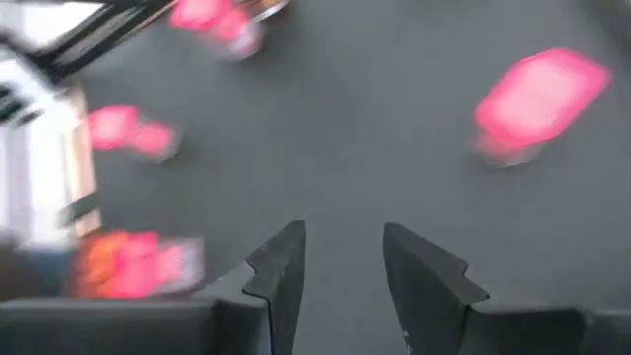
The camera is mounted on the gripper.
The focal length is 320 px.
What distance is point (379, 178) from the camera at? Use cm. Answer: around 35.6 cm
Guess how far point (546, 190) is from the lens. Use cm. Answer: around 29.8 cm
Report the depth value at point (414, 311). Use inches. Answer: around 3.1 in
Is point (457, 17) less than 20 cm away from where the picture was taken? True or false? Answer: false
